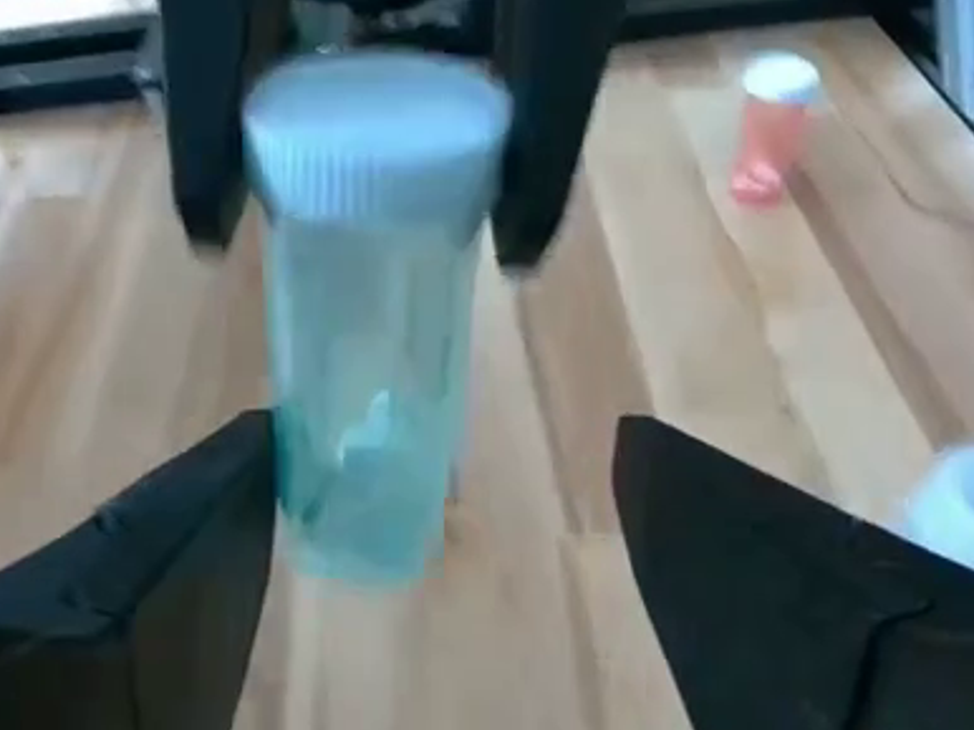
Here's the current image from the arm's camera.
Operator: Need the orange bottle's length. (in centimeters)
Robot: ~6.8 centimeters
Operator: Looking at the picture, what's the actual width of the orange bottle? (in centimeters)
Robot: ~2.7 centimeters
